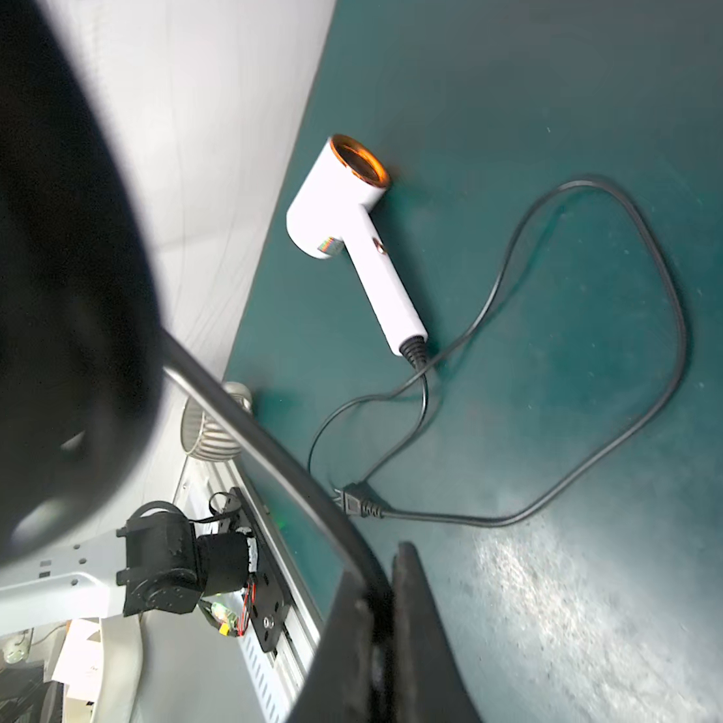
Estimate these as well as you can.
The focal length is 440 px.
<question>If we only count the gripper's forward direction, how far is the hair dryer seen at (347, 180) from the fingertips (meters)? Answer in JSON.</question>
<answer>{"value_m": 0.401}</answer>
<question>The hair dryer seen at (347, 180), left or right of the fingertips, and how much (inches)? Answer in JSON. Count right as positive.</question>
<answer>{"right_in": -1.4}</answer>
